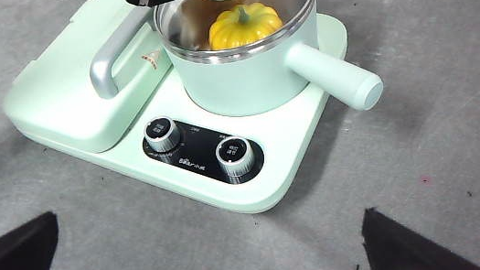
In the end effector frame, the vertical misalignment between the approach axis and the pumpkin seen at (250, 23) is 16 mm up.
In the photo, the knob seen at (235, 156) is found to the right of the gripper.
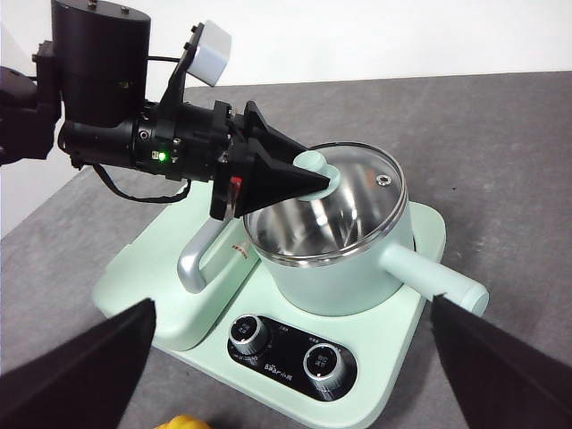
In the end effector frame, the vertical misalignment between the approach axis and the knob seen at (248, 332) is 170 mm down.
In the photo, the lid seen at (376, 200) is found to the right of the gripper.
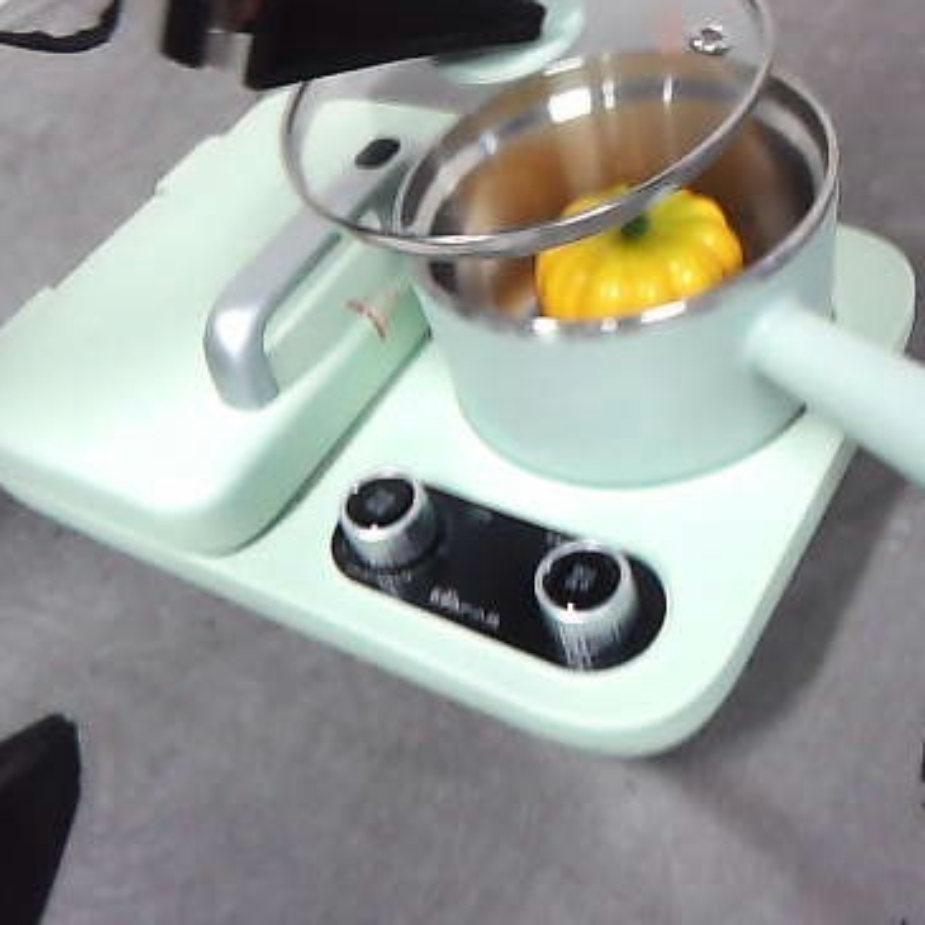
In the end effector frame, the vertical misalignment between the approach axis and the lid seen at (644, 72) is 58 mm up.
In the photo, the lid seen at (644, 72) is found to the right of the gripper.
